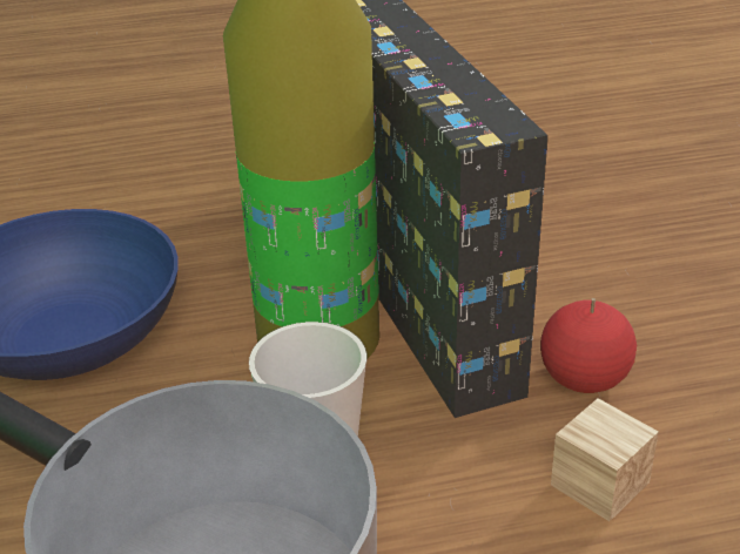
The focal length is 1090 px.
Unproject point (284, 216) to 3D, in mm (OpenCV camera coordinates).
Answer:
(-53, -37, 671)

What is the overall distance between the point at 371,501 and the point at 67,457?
161 millimetres

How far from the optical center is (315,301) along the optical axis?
707 mm

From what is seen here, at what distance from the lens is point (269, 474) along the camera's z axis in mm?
632

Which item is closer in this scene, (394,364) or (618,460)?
(618,460)

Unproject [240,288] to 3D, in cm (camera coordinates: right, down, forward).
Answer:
(-9.9, 0.9, 83.1)

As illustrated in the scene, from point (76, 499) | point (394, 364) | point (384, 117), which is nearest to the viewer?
point (76, 499)

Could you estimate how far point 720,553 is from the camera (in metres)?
0.613

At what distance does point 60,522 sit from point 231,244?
35.5 cm

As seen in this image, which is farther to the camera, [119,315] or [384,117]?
[119,315]

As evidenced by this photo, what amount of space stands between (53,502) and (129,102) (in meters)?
0.617

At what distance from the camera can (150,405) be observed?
0.594 m

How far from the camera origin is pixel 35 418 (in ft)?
1.880

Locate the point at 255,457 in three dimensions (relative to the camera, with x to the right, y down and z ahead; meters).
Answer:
(-0.066, 0.104, 0.626)

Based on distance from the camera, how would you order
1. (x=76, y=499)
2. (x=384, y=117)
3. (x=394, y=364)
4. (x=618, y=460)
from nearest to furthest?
(x=76, y=499)
(x=618, y=460)
(x=384, y=117)
(x=394, y=364)

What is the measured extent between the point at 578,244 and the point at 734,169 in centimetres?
19.0

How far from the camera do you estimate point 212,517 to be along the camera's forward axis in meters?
0.639

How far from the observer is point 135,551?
0.620 metres

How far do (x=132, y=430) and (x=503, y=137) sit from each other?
26.0cm

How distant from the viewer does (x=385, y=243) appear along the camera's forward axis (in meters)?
0.763

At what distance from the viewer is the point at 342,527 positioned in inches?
24.18

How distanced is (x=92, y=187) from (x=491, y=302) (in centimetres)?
44.7
